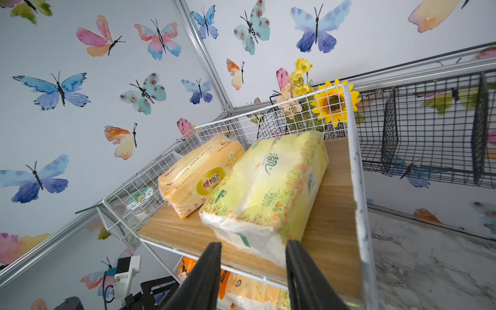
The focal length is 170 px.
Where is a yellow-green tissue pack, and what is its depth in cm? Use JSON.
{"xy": [255, 210], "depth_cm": 13.4}
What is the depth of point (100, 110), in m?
0.539
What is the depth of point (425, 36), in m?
0.324
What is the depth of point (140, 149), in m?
0.618
